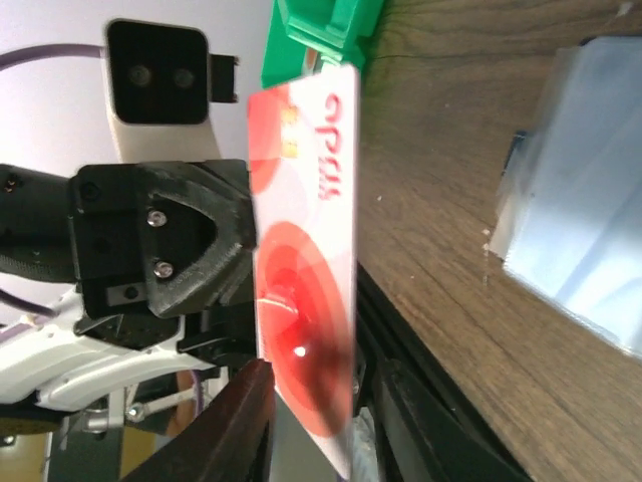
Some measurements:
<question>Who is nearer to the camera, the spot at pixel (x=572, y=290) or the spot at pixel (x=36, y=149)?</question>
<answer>the spot at pixel (x=572, y=290)</answer>
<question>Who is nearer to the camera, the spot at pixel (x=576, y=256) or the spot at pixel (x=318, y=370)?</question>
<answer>the spot at pixel (x=318, y=370)</answer>
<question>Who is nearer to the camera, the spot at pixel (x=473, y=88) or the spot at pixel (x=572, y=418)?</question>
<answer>the spot at pixel (x=572, y=418)</answer>
